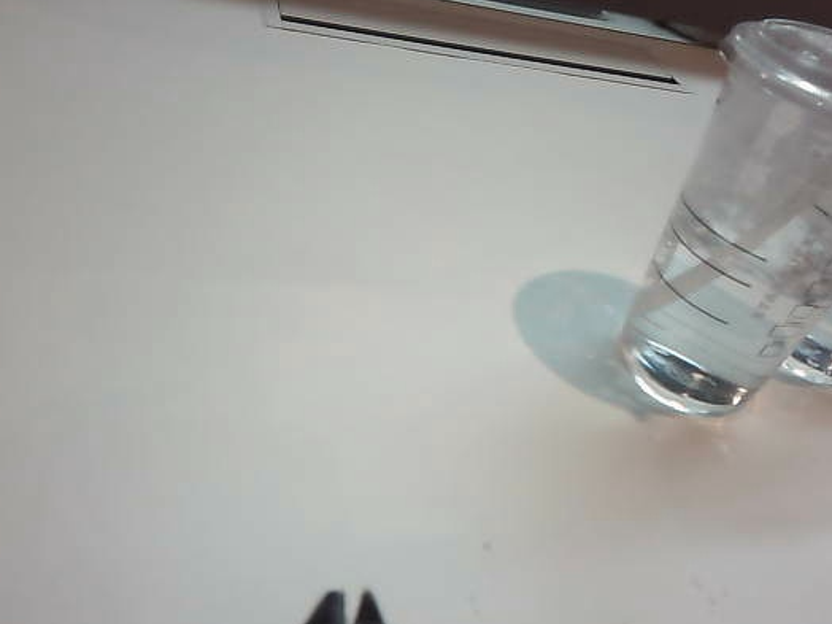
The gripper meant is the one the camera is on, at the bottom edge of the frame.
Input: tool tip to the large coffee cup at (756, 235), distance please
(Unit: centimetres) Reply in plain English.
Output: Looks like 20.4cm.
